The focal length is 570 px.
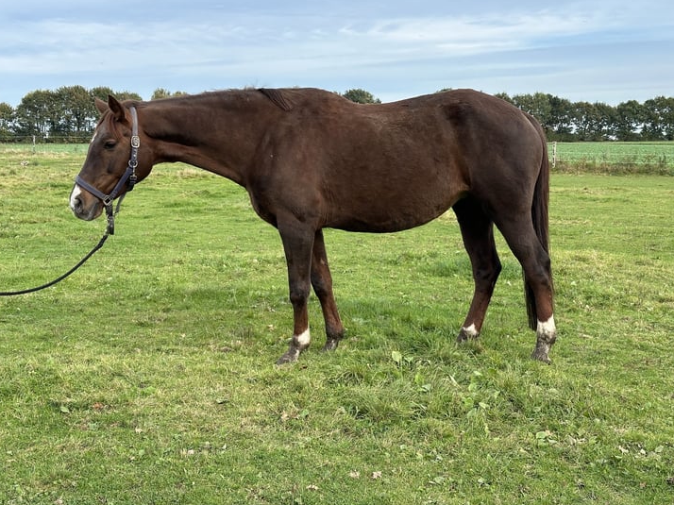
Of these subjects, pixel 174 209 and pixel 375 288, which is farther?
pixel 174 209

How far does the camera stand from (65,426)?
159 inches

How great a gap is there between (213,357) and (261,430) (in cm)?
158

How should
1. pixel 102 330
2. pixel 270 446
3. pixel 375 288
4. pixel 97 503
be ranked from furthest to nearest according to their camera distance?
1. pixel 375 288
2. pixel 102 330
3. pixel 270 446
4. pixel 97 503

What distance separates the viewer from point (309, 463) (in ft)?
11.7

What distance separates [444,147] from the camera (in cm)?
523

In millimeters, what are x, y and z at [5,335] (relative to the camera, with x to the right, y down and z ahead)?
(-3518, 880, 6041)

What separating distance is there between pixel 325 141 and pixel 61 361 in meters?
3.13

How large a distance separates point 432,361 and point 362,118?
2.33m

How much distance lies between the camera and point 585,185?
23.1m

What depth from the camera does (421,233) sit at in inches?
524

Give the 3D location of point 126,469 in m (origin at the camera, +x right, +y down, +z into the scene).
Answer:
(-1.29, 1.33, 3.50)

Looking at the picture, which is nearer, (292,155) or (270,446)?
(270,446)

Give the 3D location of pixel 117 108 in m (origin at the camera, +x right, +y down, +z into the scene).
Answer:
(-1.88, -1.24, 4.88)

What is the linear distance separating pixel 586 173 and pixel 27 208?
2481cm

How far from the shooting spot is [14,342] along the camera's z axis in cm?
583

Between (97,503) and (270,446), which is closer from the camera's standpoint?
(97,503)

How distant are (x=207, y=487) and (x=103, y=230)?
10691 mm

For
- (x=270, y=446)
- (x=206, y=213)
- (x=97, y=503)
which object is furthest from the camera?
(x=206, y=213)

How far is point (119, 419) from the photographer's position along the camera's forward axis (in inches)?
162

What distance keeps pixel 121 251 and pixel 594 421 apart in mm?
9076

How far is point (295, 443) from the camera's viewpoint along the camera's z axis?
3.81 metres

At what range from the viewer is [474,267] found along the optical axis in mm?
6062
